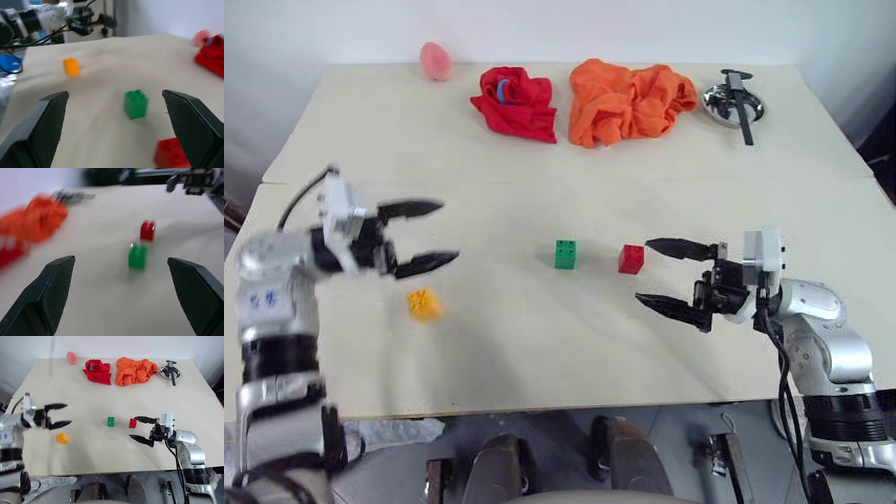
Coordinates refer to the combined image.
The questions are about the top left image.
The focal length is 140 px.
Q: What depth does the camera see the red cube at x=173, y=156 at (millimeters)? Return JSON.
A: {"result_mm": 143}
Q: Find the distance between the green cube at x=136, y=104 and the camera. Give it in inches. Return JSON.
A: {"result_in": 8.8}
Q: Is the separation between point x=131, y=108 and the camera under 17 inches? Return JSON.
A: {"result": true}
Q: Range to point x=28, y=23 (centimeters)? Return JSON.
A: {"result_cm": 33.0}
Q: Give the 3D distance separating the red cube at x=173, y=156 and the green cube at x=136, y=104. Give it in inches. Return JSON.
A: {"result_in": 3.7}
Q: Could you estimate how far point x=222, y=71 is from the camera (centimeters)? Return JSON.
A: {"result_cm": 36.4}
